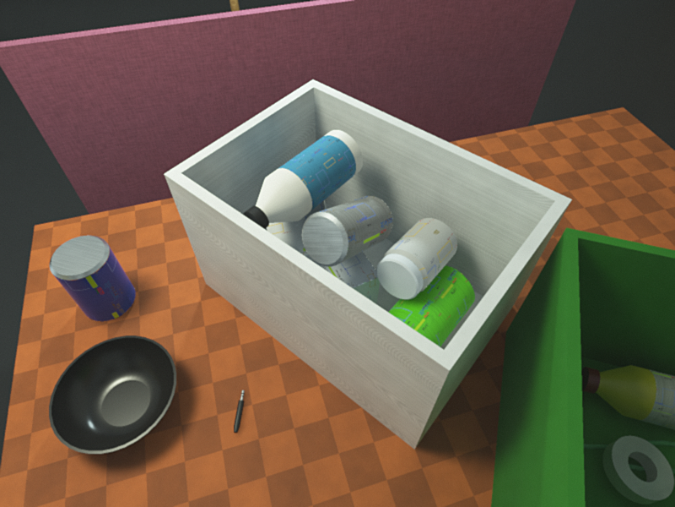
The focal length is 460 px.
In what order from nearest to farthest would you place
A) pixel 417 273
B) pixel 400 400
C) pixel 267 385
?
pixel 400 400, pixel 417 273, pixel 267 385

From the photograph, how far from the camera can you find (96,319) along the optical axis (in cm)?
65.6

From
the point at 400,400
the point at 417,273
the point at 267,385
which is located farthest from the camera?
the point at 267,385

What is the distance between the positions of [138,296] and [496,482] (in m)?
0.541

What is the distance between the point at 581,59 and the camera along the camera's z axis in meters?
2.335

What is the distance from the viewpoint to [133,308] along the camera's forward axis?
0.677 meters

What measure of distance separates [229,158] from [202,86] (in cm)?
45.8

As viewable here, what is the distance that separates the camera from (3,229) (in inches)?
63.44

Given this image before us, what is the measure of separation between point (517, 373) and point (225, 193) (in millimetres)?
428

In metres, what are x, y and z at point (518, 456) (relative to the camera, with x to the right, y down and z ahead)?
(0.180, 0.202, 0.460)

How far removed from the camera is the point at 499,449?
1.762 feet

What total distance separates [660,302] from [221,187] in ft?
1.750

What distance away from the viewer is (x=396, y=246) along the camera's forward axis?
57.7cm

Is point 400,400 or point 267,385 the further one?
point 267,385

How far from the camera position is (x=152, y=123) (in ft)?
3.244

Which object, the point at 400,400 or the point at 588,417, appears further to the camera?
the point at 588,417

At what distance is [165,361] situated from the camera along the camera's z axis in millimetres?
591

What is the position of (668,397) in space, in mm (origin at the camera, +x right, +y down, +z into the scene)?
(381, 165, 531)

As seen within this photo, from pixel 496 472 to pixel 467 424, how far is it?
2.47 inches

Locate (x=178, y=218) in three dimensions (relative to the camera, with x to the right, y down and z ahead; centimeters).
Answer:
(-27.2, -6.0, 79.1)

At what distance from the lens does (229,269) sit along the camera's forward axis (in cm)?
59.2

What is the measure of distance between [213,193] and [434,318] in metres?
0.323
